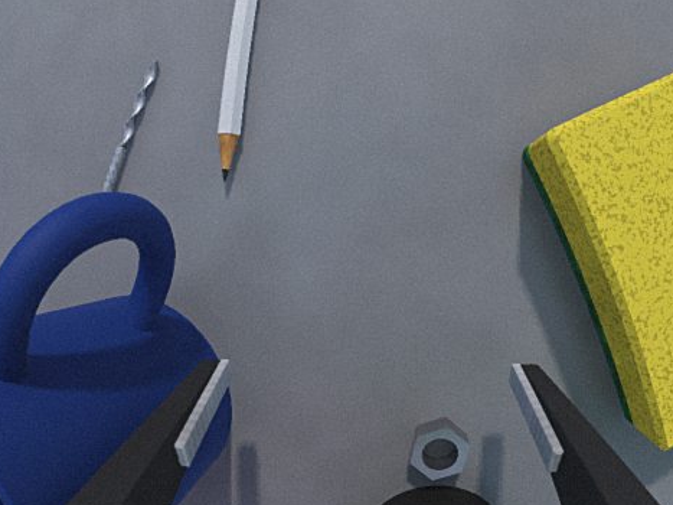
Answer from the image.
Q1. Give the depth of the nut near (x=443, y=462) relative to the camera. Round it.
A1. 13 cm

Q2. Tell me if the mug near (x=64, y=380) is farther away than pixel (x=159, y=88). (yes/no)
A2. No

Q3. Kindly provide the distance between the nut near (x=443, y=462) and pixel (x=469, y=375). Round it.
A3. 3 cm

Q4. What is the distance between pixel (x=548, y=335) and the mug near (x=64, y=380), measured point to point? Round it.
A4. 13 cm

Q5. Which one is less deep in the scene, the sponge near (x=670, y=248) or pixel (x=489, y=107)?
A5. The sponge near (x=670, y=248)

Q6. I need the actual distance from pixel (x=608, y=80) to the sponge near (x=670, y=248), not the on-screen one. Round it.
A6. 6 cm

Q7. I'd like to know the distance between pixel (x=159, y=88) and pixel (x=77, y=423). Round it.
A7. 11 cm

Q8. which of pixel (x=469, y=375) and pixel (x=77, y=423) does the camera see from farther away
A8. Pixel (x=469, y=375)

